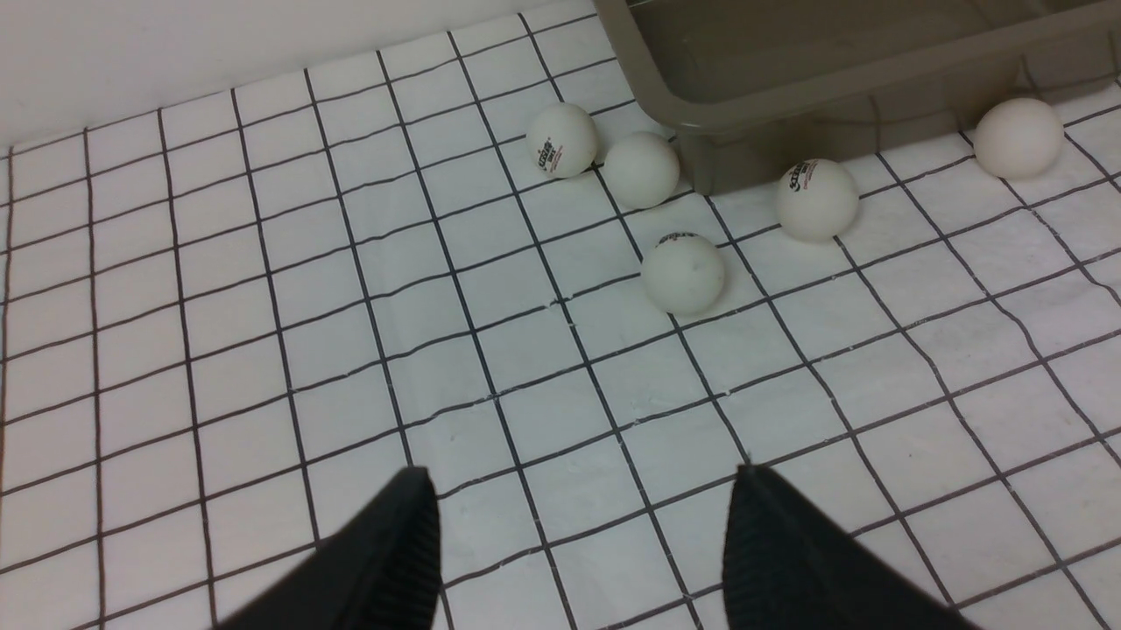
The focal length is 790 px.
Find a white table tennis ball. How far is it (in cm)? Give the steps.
Position in the image: (640, 164)
Edges: (609, 190), (674, 151)
Span in pixels = sqrt((674 - 609)**2 + (190 - 151)**2) = 76 px
Actual span ~ 4.0 cm
Depth = focal length * actual span / span in pixels = 790 * 4.0 / 76 = 41.6 cm
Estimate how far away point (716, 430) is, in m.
0.36
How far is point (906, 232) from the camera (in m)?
0.41
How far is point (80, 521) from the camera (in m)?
0.37
